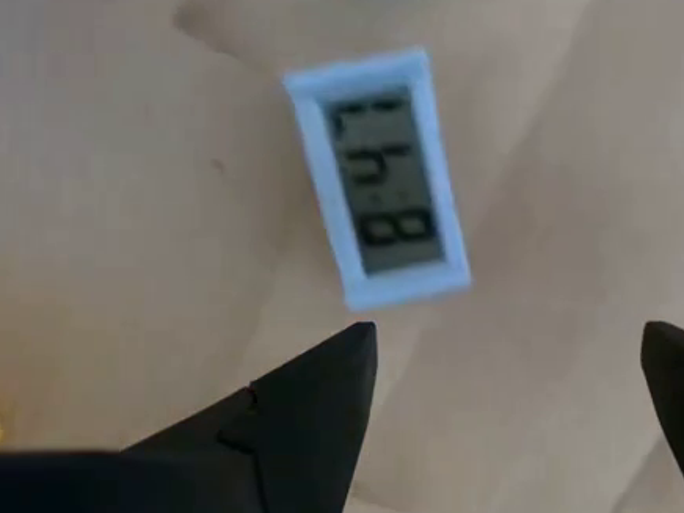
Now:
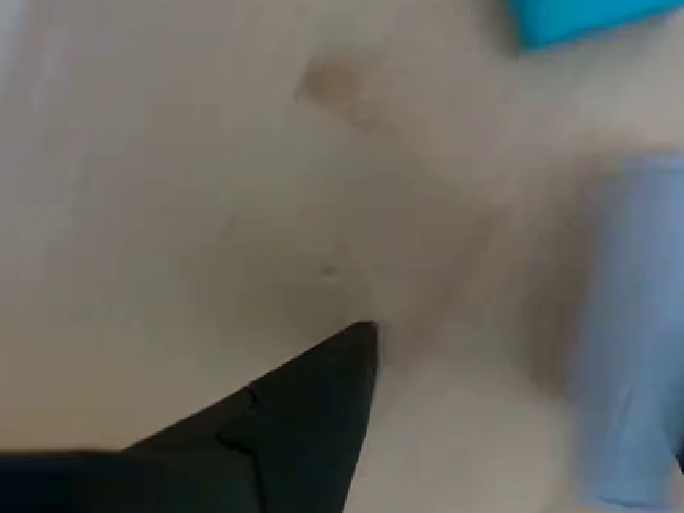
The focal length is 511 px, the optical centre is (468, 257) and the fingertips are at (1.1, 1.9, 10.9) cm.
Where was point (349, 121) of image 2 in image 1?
[215, 49]
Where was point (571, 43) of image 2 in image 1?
out of view
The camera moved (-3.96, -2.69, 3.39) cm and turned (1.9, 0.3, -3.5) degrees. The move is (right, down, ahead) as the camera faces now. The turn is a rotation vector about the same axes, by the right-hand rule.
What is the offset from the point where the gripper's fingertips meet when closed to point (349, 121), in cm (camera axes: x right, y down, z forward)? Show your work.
Match in image 1: (215, 49)
Lens distortion: small
With the camera's turn undone = (215, 49) rotated by (-1.9, -0.3, 3.5) degrees = (228, 53)
Shift in x = 228 - 349 = -121 px
Pixels from centre = 228 - 468 = -240 px
Depth = (focal length × move right - pixels from centre × move ahead) / shift = (511 × (-3.96) - (-240) × 3.39) / (-121) = (-2023.56 - (-813.6)) / (-121) = -1209.96 / (-121) = 10.0 cm
Right of the camera = (x - centre x) × depth / focal length = (349 - 468) × 10.0 / 511 = -2.3 cm
Down from the camera = (y - centre y) × depth / focal length = (121 - 257) × 10.0 / 511 = -2.7 cm
Offset = (right, down, depth) - fingertips = (-2.3, -2.7, 10.0) - (1.1, 1.9, 10.9) = (-3.4, -4.6, -0.9) cm
If I closed now, would that point be between the fingertips? no
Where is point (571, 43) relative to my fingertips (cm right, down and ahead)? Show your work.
Match in image 1: out of view, so can't triangulate
Estimated depth ≈ 9.9 cm
Right of the camera = (x - centre x) × depth / focal length = (571 - 468) × 9.9 / 511 = 2.0 cm
Down from the camera = (y - centre y) × depth / focal length = (43 - 257) × 9.9 / 511 = -4.1 cm
Offset = (right, down, depth) - fingertips = (2.0, -4.1, 9.9) - (1.1, 1.9, 10.9) = (0.9, -6.0, -1.0) cm
If I closed now, would that point be between the fingertips? no
